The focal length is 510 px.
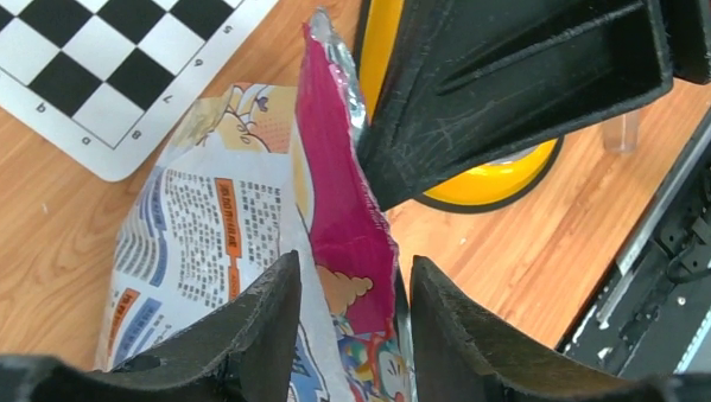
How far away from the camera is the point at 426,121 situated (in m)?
0.129

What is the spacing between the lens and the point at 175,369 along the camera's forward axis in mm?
70

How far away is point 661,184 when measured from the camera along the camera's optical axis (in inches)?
20.87

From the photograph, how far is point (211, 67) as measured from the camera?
40.8 cm

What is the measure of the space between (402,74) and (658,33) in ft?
0.189

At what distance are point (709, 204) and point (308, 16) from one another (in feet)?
1.483

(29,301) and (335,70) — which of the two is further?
(29,301)

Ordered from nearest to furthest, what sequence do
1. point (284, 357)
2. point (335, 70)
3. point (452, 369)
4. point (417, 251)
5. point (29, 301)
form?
point (452, 369) < point (284, 357) < point (335, 70) < point (29, 301) < point (417, 251)

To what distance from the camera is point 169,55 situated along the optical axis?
399 millimetres

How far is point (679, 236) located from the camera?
52.3cm

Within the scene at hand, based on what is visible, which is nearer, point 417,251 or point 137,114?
point 137,114

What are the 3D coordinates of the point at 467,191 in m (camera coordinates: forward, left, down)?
(0.444, -0.097, -0.008)

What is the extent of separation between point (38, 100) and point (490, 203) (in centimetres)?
37.3

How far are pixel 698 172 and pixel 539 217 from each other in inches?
7.89

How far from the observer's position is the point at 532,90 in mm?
131

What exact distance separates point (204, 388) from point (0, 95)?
397mm

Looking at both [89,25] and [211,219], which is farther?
[89,25]

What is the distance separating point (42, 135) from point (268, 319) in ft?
1.161

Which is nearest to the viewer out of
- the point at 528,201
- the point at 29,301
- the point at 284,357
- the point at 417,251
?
the point at 284,357

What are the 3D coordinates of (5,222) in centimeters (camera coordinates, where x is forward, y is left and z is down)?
(36.2, 24.8, 1.5)

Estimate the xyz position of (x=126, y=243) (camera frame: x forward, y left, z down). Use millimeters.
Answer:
(308, 137, 26)

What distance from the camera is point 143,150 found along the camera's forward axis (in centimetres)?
38.9

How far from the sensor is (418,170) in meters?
0.135
